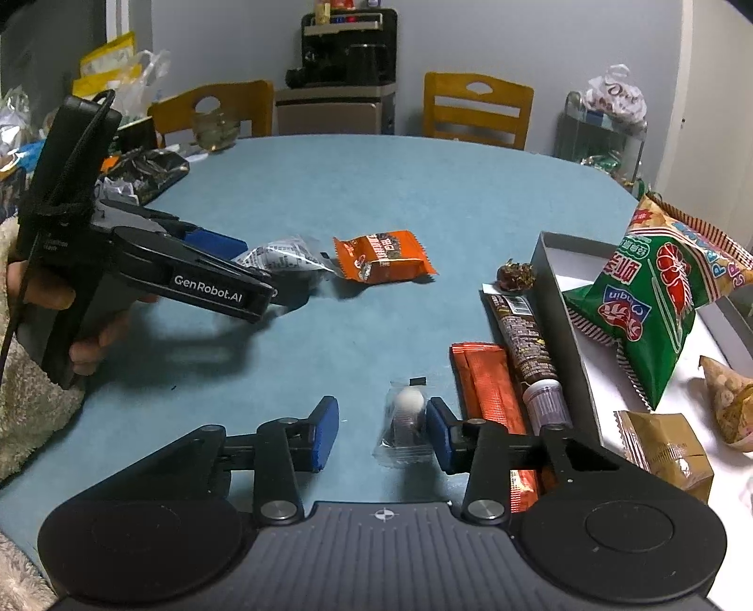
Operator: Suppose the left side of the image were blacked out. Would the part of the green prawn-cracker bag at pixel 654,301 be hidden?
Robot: no
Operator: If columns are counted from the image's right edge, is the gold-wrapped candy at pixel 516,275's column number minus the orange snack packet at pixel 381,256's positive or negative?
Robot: negative
